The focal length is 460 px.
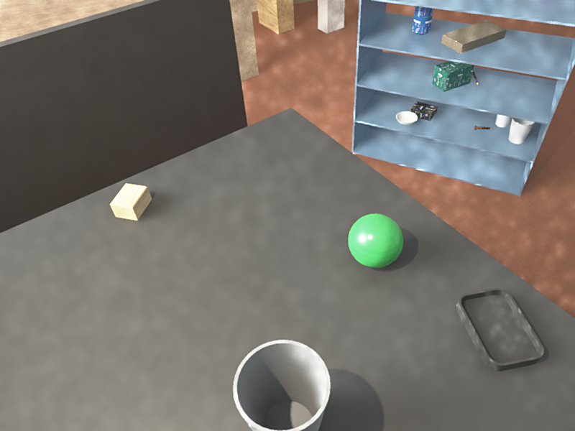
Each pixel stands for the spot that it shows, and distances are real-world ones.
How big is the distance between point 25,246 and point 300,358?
0.455 m

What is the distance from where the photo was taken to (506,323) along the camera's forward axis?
1.695 ft

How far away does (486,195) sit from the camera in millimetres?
1818

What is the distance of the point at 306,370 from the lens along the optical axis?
0.423 metres

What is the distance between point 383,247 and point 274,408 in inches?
8.46

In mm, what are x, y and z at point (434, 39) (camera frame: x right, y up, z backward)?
(536, 641, -1679)

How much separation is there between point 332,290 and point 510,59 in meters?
1.354

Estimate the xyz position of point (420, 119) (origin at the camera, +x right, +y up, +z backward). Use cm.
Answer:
(55.2, 39.7, -190.5)

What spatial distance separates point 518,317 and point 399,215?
0.659 ft

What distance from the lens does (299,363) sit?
423 millimetres

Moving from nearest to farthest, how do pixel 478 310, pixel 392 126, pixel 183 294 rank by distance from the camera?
pixel 478 310, pixel 183 294, pixel 392 126

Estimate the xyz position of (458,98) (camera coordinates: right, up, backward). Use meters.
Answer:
(0.630, 0.431, -1.699)

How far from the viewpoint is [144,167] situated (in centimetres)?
100.3

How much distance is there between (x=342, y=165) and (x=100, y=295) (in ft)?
1.308

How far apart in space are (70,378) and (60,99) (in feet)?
1.723

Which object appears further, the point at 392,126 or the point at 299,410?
the point at 392,126

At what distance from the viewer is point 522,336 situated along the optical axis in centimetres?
50.5

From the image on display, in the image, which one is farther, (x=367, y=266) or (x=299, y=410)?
(x=367, y=266)

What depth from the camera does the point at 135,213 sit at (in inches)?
26.02

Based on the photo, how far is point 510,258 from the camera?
1595mm

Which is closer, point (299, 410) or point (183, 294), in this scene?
point (299, 410)

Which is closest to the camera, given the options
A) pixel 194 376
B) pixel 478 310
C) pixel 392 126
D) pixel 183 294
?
pixel 194 376

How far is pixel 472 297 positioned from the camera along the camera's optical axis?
1.771 feet
